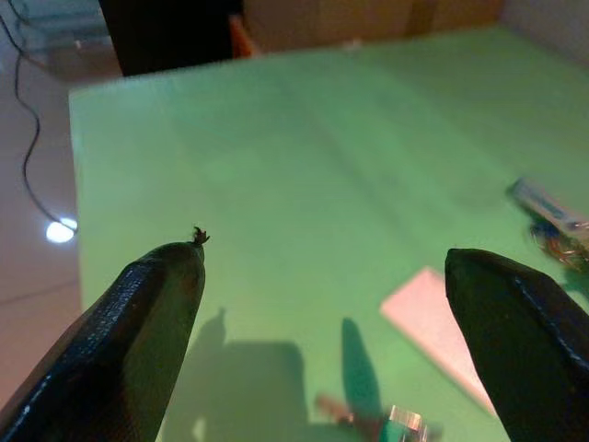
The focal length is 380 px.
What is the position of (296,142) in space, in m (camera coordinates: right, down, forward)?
(-0.001, -0.075, 0.347)

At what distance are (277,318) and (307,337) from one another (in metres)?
0.022

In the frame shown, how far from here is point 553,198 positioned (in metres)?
0.294

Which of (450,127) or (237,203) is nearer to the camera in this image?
(237,203)

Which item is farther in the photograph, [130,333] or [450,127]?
[450,127]

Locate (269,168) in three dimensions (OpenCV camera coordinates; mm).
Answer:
(-25, -47, 320)

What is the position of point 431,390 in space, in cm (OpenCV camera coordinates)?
(7.0, 8.9, 19.7)

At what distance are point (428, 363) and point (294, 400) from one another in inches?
3.03

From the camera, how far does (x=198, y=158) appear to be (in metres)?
0.324

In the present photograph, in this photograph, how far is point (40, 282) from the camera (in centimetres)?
83.4

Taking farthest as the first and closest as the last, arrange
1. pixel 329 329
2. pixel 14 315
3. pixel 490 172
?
pixel 14 315
pixel 490 172
pixel 329 329

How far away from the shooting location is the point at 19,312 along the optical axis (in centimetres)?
79.4

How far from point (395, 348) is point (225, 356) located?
96mm

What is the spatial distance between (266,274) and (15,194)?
3.351 ft

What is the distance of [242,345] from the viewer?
0.210 meters

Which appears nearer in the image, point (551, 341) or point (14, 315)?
point (551, 341)

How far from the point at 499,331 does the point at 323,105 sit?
35.1 cm

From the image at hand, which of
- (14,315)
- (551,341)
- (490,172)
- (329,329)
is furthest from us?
(14,315)

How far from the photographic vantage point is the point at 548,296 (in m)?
0.068

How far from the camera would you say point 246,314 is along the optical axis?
22.4 cm

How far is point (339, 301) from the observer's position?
233mm

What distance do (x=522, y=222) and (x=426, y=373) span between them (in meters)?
0.157

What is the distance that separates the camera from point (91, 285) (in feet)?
0.772
